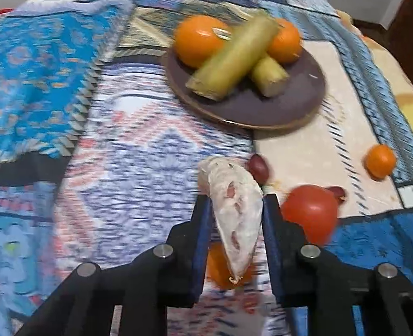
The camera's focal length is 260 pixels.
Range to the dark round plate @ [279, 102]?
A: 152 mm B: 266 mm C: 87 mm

B

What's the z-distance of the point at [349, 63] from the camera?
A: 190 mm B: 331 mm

B

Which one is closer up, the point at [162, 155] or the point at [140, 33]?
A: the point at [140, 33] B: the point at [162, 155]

B

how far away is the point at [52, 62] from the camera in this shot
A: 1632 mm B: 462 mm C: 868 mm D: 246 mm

D

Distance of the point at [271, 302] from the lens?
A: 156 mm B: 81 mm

A

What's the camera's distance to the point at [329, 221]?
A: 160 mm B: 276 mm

A

